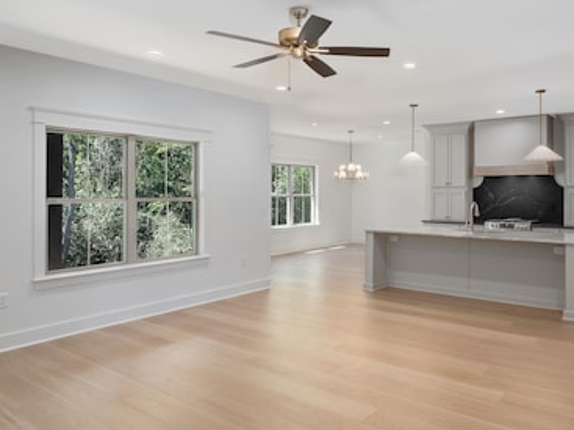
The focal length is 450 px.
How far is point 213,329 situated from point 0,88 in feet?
9.65

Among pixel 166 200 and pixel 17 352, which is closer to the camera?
pixel 17 352

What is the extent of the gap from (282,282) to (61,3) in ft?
15.8

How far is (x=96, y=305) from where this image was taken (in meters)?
5.14

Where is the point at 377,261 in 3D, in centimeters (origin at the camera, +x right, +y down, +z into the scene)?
(133, 67, 640)

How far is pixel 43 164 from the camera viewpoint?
4708 mm

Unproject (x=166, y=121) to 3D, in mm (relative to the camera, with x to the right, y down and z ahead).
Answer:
(-1367, -1112, 5567)

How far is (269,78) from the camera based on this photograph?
5.17 m

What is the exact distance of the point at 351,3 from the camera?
10.0 ft

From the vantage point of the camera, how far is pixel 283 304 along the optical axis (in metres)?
5.79

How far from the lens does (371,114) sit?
7.44m

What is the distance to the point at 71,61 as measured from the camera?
482 centimetres

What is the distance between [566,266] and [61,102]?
18.0 ft

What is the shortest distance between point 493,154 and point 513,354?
4595 millimetres

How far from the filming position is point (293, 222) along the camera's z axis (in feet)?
35.5

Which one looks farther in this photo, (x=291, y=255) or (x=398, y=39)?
(x=291, y=255)

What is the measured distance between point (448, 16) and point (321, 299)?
12.7 feet

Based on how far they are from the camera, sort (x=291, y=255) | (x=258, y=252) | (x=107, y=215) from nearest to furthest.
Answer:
(x=107, y=215)
(x=258, y=252)
(x=291, y=255)

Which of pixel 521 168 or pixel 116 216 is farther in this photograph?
pixel 521 168

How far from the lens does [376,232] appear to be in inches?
249

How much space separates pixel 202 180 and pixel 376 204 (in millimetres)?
6712

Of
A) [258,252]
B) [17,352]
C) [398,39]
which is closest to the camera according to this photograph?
[398,39]

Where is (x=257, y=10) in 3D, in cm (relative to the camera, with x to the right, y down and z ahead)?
(-20, -147, 326)
